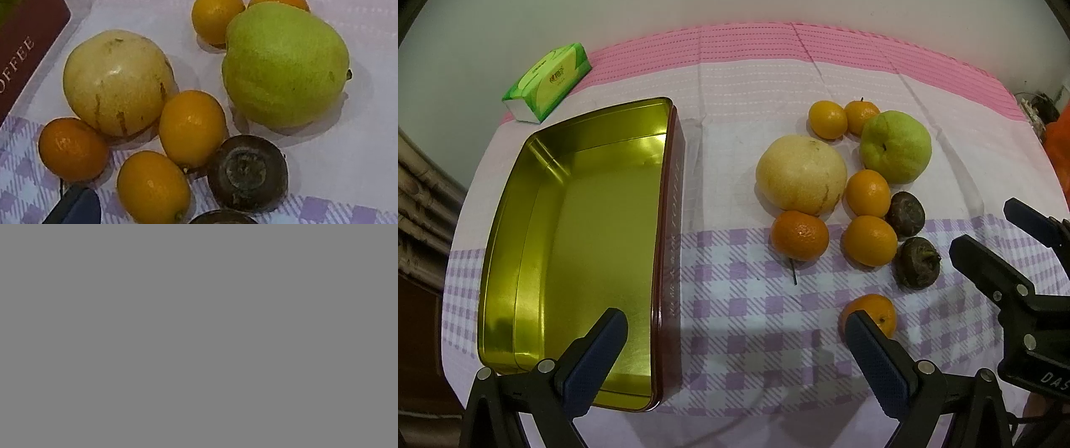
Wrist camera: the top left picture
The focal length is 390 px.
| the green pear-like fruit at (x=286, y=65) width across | 0.07 m |
